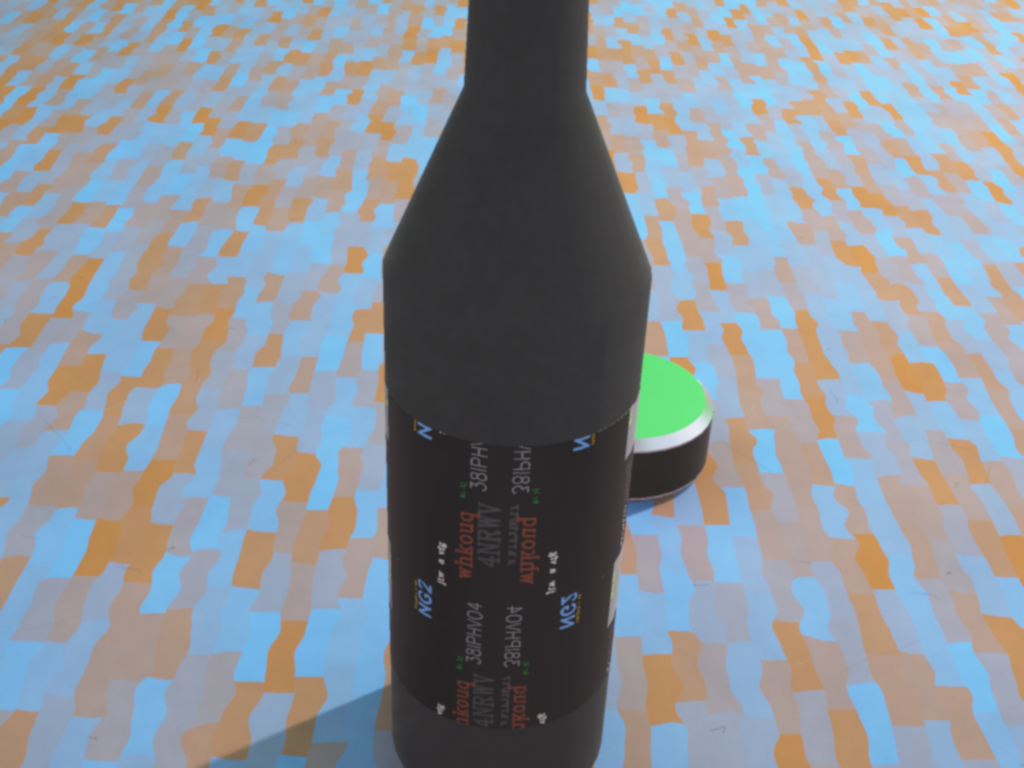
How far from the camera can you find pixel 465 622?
374 millimetres

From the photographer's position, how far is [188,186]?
84.5 centimetres

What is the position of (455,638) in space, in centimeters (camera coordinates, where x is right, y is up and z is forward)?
(-1.7, -7.8, 37.9)

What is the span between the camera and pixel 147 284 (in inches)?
28.50

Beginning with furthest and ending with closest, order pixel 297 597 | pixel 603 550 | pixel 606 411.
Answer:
pixel 297 597 → pixel 603 550 → pixel 606 411

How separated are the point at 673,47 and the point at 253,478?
2.411 feet

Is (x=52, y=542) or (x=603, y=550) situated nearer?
(x=603, y=550)

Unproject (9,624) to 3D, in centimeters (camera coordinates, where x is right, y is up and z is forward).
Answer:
(-19.6, -9.4, 48.4)

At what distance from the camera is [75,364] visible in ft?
2.122

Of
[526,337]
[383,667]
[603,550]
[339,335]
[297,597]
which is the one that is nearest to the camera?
[526,337]

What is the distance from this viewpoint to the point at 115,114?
955 millimetres

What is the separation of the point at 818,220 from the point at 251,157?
0.401 metres

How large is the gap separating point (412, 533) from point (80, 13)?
3.196ft

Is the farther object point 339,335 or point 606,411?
point 339,335

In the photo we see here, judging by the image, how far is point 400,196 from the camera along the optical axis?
84.4 cm

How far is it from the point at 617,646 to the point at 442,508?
15.9 cm

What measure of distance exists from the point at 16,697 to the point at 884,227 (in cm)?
61.2

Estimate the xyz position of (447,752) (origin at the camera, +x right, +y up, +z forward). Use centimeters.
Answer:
(-2.1, -12.1, 40.8)

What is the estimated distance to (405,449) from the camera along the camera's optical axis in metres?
0.357

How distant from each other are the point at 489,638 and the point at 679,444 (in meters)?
0.199

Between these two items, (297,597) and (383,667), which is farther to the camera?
(297,597)

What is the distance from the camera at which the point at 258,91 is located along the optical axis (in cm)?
101.0

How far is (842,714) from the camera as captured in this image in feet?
1.510
